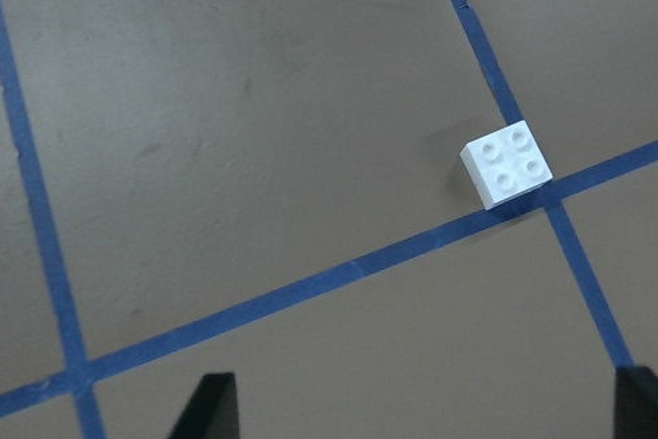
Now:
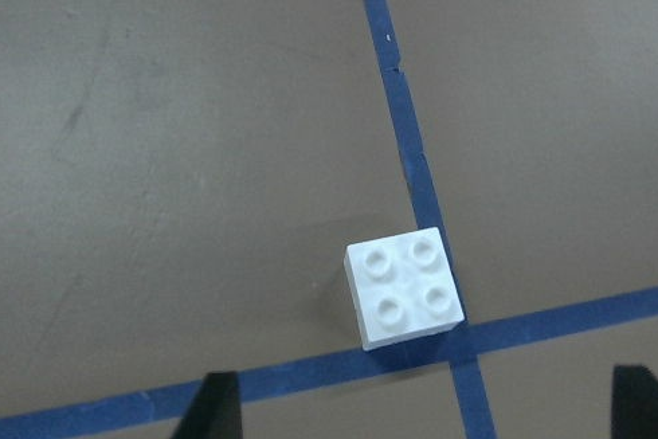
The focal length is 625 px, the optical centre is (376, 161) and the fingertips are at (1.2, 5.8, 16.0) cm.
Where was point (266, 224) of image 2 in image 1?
[400, 138]
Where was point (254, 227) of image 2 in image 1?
[392, 142]
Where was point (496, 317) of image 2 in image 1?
[570, 172]
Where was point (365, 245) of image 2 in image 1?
[479, 141]
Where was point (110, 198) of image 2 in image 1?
[290, 139]
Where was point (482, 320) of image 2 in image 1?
[562, 175]
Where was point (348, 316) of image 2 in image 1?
[470, 189]
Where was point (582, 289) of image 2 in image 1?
[626, 143]
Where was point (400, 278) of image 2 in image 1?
[506, 158]
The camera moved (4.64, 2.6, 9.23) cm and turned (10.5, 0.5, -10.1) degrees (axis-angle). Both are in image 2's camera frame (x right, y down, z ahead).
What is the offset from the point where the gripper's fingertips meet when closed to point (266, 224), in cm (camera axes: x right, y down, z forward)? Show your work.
Match in image 1: (400, 138)
Lens distortion: small
With the camera's turn undone = (400, 138) rotated by (-10.5, -0.5, 10.1) degrees = (388, 257)
Shift in x = 388 - 266 = 122 px
Pixels from centre = 388 - 376 = 12 px
Depth = (focal length × move right - pixels from centre × move ahead) / shift = (625 × 4.64 - 12 × 9.23) / 122 = (2900 - 110.76) / 122 = 2789.24 / 122 = 22.9 cm
Right of the camera = (x - centre x) × depth / focal length = (266 - 376) × 22.9 / 625 = -4.0 cm
Down from the camera = (y - centre y) × depth / focal length = (224 - 161) × 22.9 / 625 = 2.3 cm
Offset = (right, down, depth) - fingertips = (-4.0, 2.3, 22.9) - (1.2, 5.8, 16.0) = (-5.2, -3.5, 6.9) cm
Between the fingers? no
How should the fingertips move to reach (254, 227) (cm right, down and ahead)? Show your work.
Match in image 1: (392, 142)
Lens distortion: small
With the camera's turn undone = (392, 142) rotated by (-10.5, -0.5, 10.1) degrees = (380, 259)
Shift in x = 380 - 254 = 126 px
Pixels from centre = 380 - 376 = 4 px
Depth = (focal length × move right - pixels from centre × move ahead) / shift = (625 × 4.64 - 4 × 9.23) / 126 = (2900 - 36.92) / 126 = 2863.08 / 126 = 22.7 cm
Right of the camera = (x - centre x) × depth / focal length = (254 - 376) × 22.7 / 625 = -4.4 cm
Down from the camera = (y - centre y) × depth / focal length = (227 - 161) × 22.7 / 625 = 2.4 cm
Offset = (right, down, depth) - fingertips = (-4.4, 2.4, 22.7) - (1.2, 5.8, 16.0) = (-5.6, -3.4, 6.7) cm
Between the fingers? no
